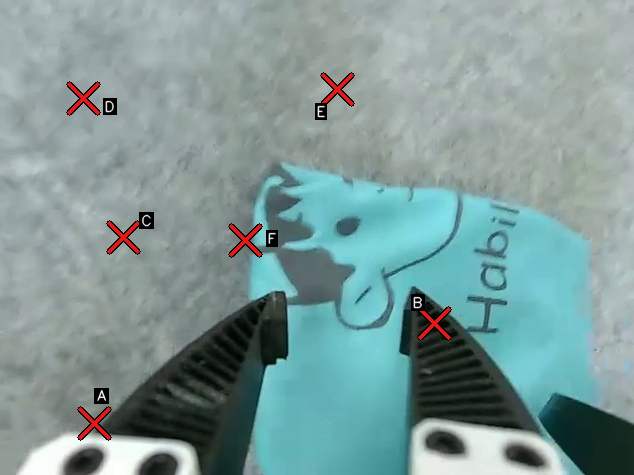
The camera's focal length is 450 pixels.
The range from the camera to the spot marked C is 16.9 centimeters.
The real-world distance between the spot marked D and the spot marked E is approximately 10.4 centimeters.
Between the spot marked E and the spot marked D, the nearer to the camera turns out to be the spot marked D.
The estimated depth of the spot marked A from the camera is 15.9 centimeters.
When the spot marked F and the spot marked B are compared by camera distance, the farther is the spot marked F.
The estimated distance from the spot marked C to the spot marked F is 4.6 centimeters.
